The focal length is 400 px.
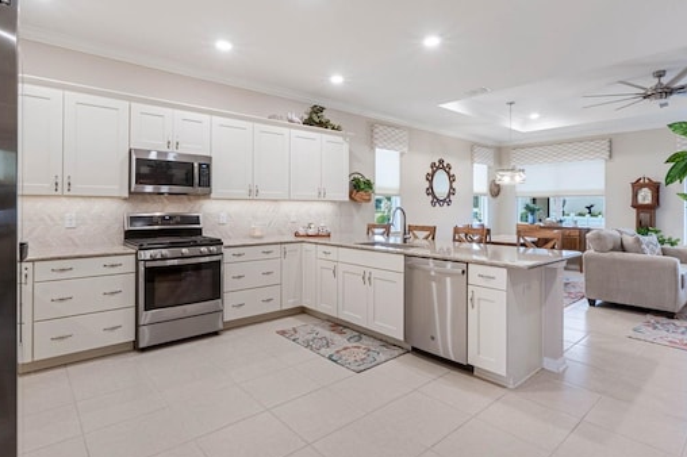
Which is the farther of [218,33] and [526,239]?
[526,239]

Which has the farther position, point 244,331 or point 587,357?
point 244,331

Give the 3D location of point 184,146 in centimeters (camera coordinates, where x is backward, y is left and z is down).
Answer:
(-407, 163, -85)

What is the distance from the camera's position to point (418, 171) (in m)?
7.01

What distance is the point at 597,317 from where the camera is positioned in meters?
4.59

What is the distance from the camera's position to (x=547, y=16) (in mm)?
3082

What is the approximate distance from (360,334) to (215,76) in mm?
3271

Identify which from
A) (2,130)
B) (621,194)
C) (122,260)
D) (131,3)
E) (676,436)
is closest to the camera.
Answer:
(2,130)

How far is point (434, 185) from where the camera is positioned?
288 inches

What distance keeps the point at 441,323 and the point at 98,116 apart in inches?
138

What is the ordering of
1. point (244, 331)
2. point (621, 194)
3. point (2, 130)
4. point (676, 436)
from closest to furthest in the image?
point (2, 130) < point (676, 436) < point (244, 331) < point (621, 194)

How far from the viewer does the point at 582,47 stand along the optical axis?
3658 mm

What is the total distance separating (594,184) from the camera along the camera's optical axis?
759 centimetres

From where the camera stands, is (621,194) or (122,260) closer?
(122,260)

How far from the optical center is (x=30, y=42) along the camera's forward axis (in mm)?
3461

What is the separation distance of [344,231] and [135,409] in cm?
367

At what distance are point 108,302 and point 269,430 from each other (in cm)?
200

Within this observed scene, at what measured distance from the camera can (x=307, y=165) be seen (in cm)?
503

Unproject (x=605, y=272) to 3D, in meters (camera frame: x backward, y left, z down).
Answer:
(-4.87, -3.25, 0.54)

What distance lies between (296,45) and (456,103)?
3285 millimetres

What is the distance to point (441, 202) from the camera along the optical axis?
745cm

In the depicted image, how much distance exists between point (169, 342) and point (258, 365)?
1061 mm

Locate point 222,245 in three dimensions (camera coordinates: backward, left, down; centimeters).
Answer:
(-403, 122, 16)
